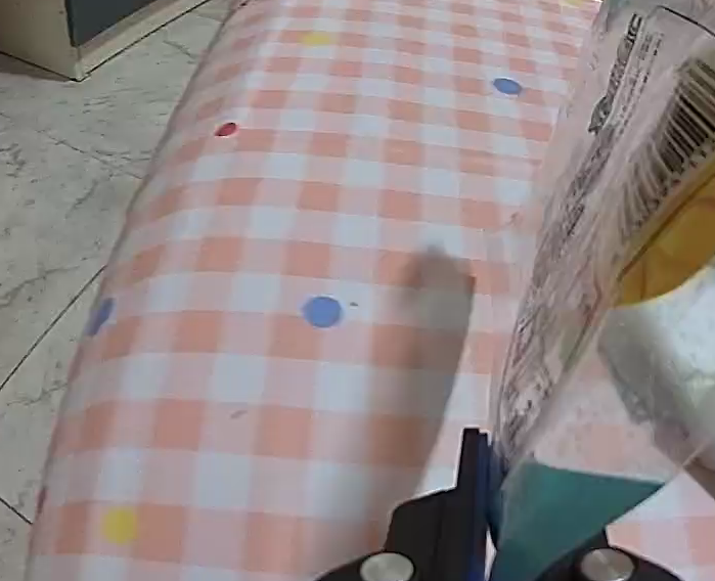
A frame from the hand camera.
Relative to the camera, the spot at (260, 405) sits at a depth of 16.6 centimetres.
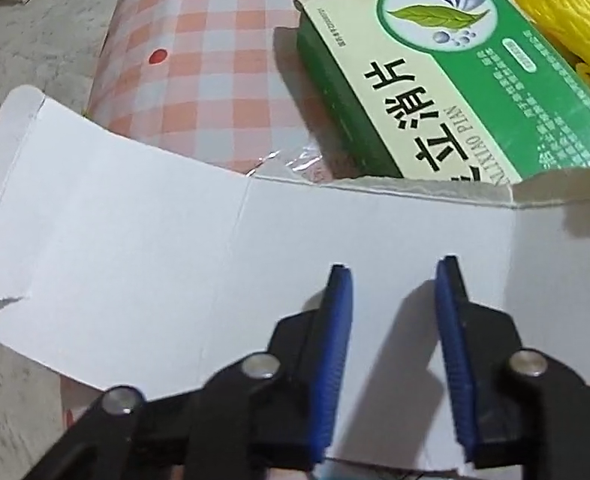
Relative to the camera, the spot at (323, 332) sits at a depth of 9.4 centimetres.
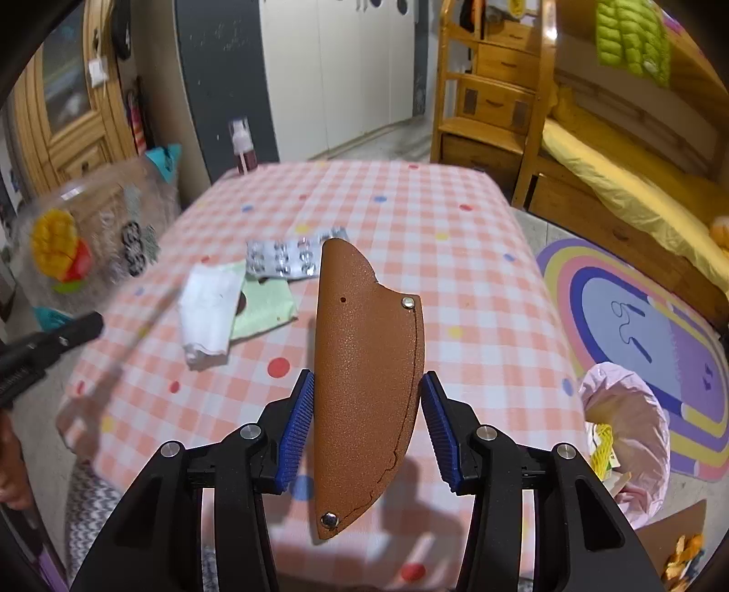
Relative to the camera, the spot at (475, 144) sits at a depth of 109.4 centimetres.
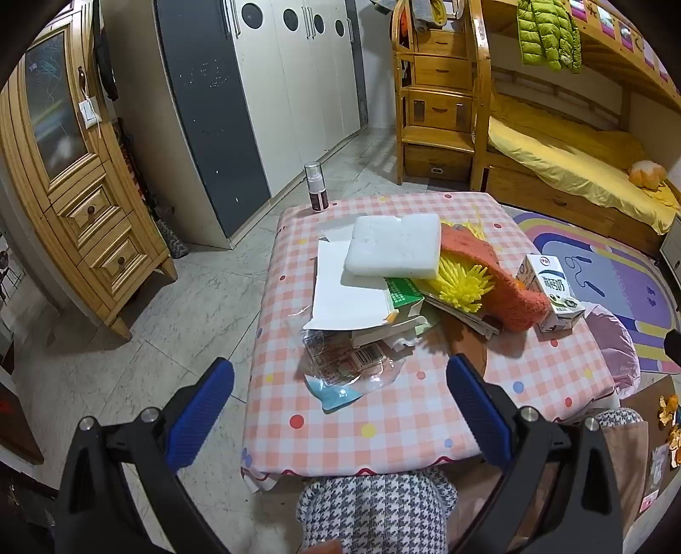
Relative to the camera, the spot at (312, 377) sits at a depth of 25.9 centimetres.
